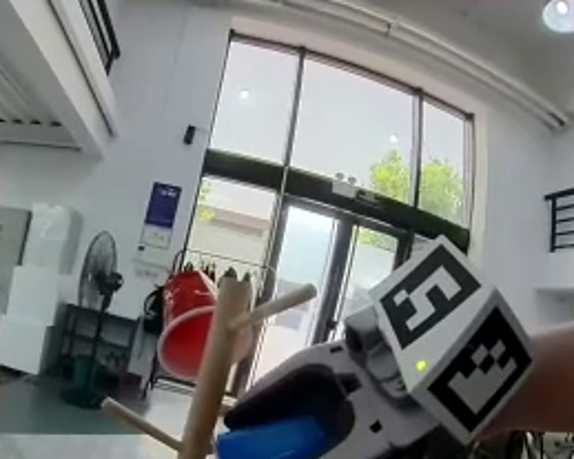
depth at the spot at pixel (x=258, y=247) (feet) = 13
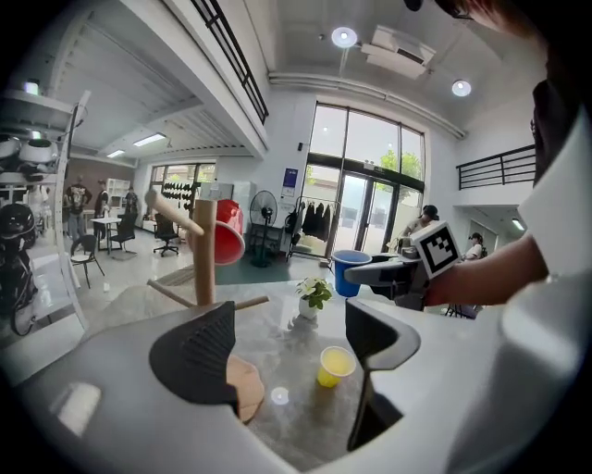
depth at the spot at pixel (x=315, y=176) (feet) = 11
